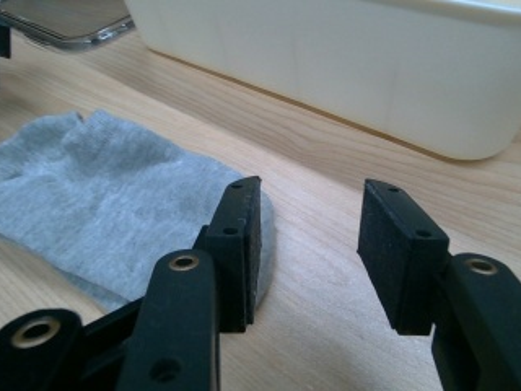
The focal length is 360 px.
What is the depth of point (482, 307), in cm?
5.7
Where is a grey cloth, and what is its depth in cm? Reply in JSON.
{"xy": [88, 189], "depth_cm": 17.0}
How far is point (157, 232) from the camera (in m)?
0.15
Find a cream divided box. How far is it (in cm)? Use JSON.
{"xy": [429, 69], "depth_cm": 15.0}
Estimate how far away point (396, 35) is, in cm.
14.8
